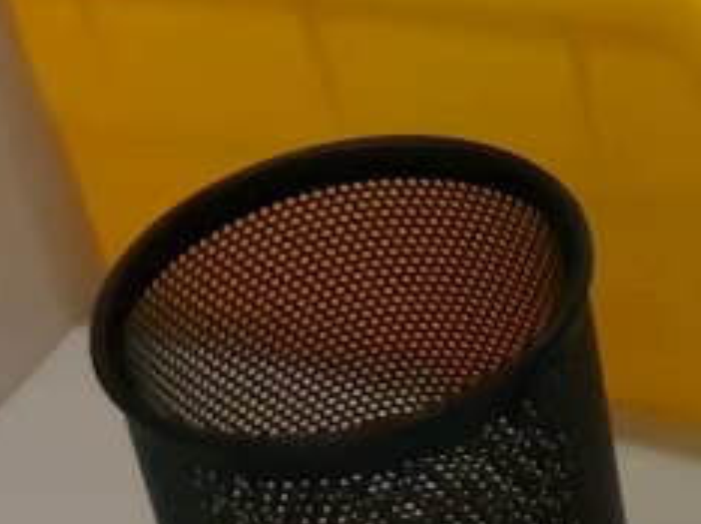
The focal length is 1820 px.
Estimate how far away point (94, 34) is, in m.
0.41
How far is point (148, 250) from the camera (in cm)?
30.8
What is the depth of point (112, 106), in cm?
42.6
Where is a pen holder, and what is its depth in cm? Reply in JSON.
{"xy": [349, 345], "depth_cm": 34.1}
